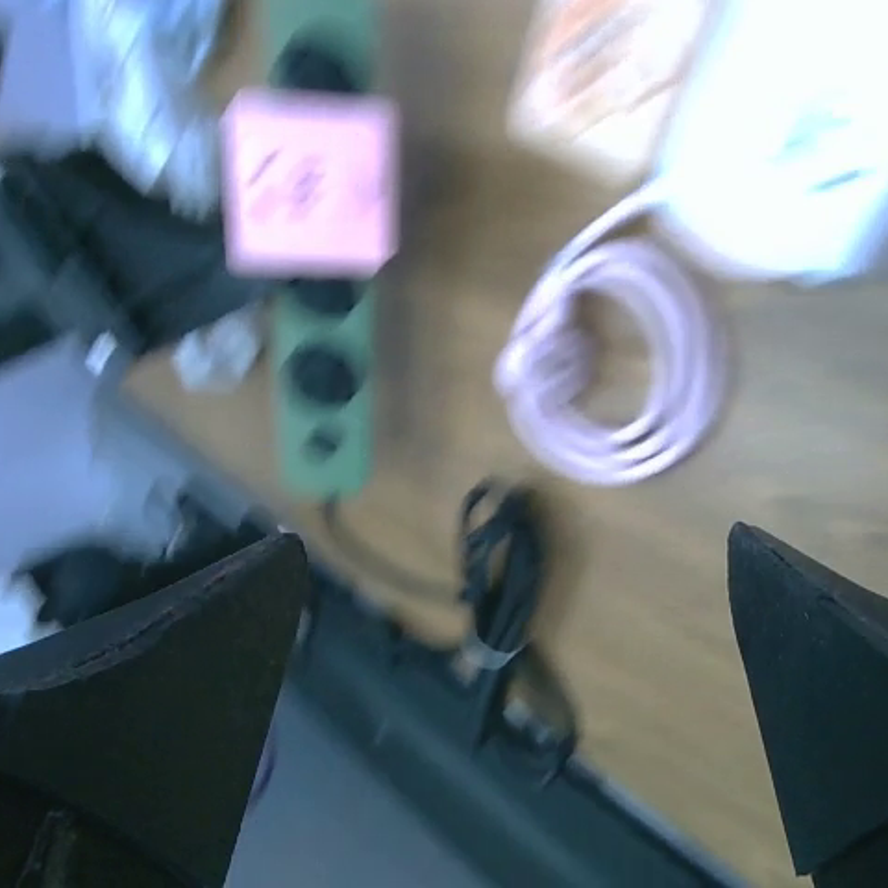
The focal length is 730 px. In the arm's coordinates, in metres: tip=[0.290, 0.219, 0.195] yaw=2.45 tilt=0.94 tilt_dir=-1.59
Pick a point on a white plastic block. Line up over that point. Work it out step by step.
White plastic block: pixel (833, 130)
Spot straight below the gripper: (816, 432)
Gap right in the picture: about 0.033 m
Gap up in the picture: about 0.087 m
Picture right, in the arm's axes = (cos(yaw), sin(yaw)) = (cos(2.45), sin(2.45)) = (-0.770, 0.638)
Picture up, in the arm's axes = (-sin(yaw), cos(yaw)) = (-0.638, -0.770)
Move = gap right * picture right + gap up * picture up = 0.033 * (-0.770, 0.638) + 0.087 * (-0.638, -0.770) = (-0.081, -0.046) m
New position = tip + move = (0.290, 0.219) + (-0.081, -0.046) = (0.209, 0.173) m
Distance to move = sqrt((-0.081)^2 + (-0.046)^2) = 0.093 m
Lined up before moving (within 0.02 m)? 0.093 >= 0.02, so no
